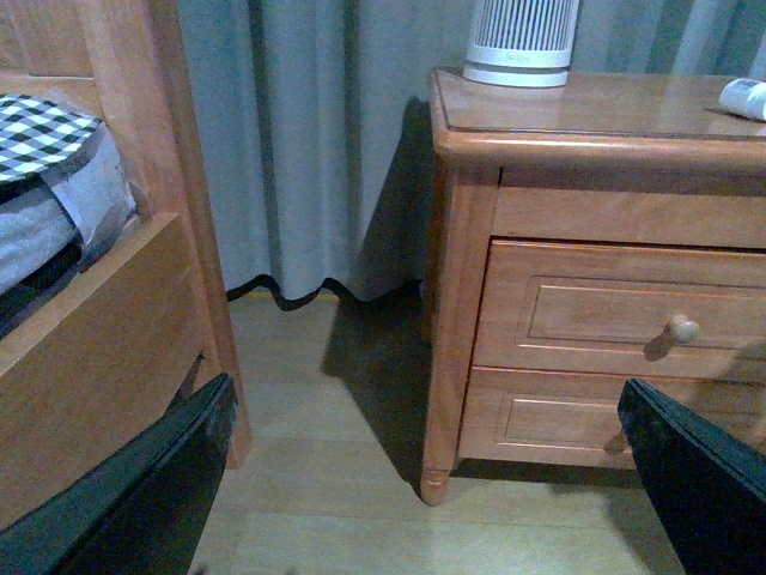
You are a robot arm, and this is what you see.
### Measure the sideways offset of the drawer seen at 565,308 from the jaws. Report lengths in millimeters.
164 to the right

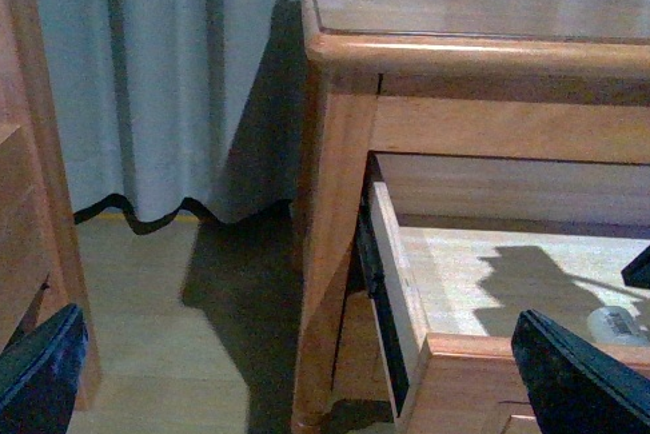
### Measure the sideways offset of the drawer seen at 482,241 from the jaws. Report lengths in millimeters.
184 to the right

